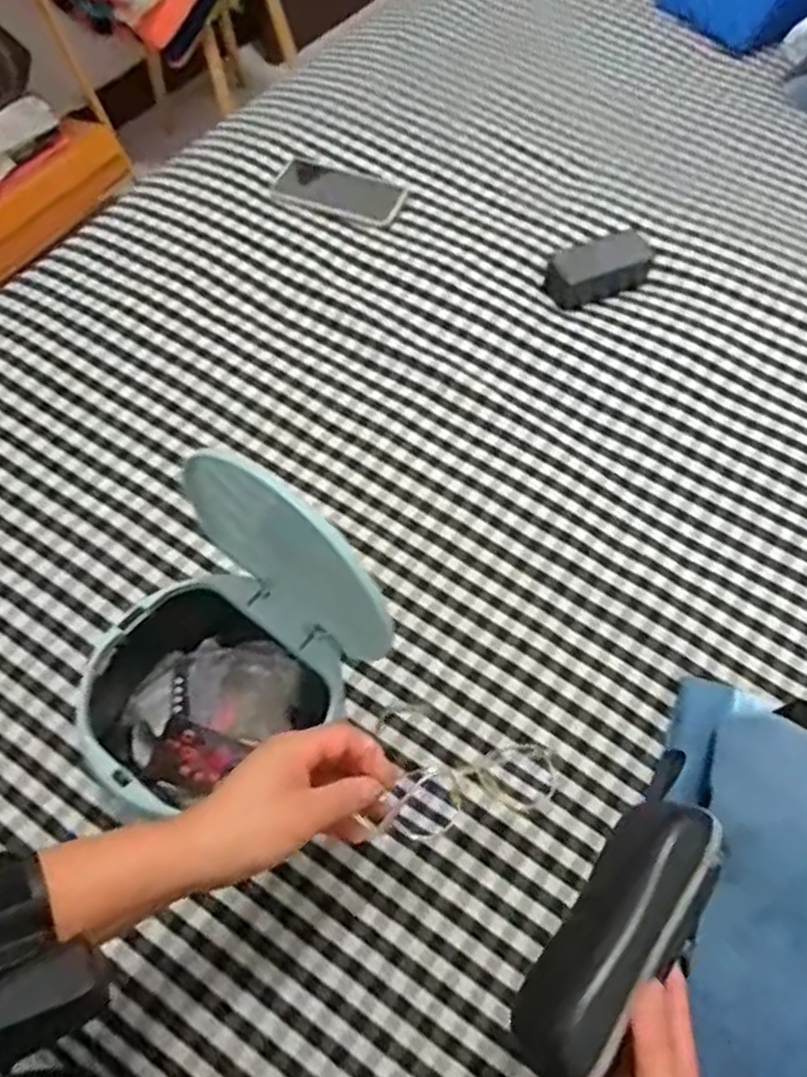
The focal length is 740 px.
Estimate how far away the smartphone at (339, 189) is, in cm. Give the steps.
Edge pixels: (279, 175), (400, 210)
True size across the view ≈ 16.6 cm
Apparent size = √((400 - 279)² + (210 - 175)²) = 126 px
Depth = focal length × true size / apparent size = 740 × 16.6 / 126 = 97.5 cm
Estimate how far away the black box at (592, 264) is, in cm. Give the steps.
Edge pixels: (544, 288), (652, 250)
True size across the view ≈ 14.1 cm
Apparent size = √((652 - 544)² + (288 - 250)²) = 114 px
Depth = focal length × true size / apparent size = 740 × 14.1 / 114 = 91.5 cm
